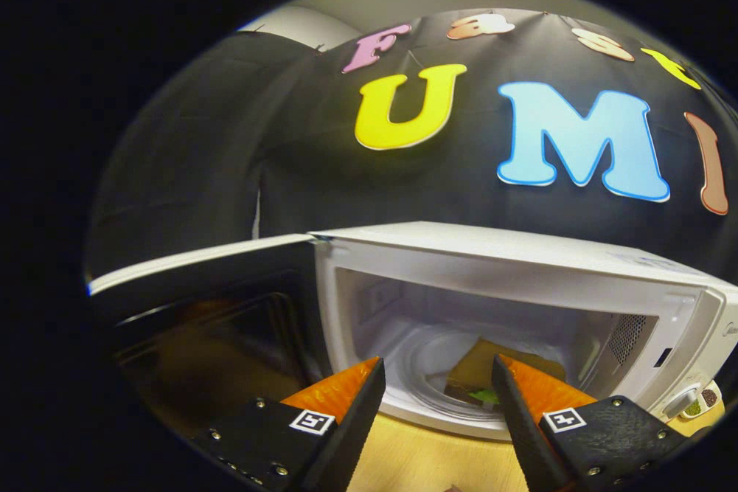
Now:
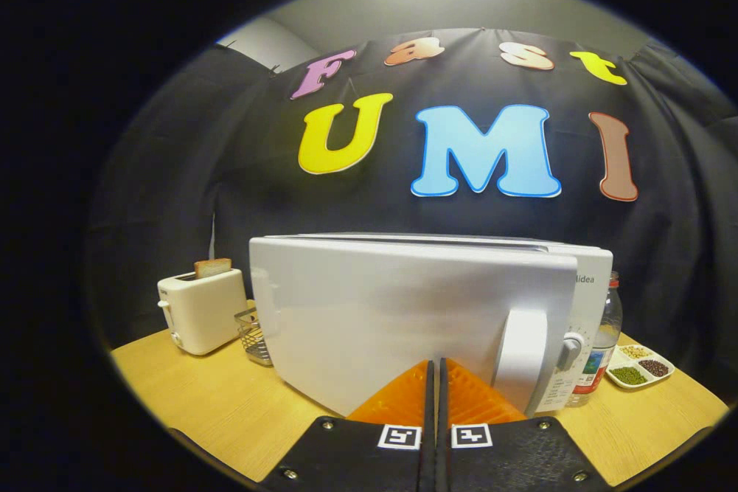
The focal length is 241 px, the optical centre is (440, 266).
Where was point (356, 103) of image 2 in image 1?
[422, 74]
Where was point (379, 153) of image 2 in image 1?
[454, 129]
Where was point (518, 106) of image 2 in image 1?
[615, 93]
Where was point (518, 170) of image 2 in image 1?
[625, 165]
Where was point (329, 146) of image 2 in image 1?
[393, 119]
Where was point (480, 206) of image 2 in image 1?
[581, 203]
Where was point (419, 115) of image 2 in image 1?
[502, 89]
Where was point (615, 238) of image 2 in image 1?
[706, 257]
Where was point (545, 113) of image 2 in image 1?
[645, 105]
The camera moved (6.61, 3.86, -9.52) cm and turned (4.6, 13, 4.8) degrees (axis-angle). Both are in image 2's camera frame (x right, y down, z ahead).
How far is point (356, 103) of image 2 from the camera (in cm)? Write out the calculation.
Same point in image 1: (422, 74)
Lens distortion: too large to triangulate
Estimated depth: about 53.9 cm
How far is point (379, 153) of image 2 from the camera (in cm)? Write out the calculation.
Same point in image 1: (454, 129)
Lens distortion: too large to triangulate
Estimated depth: about 54.3 cm
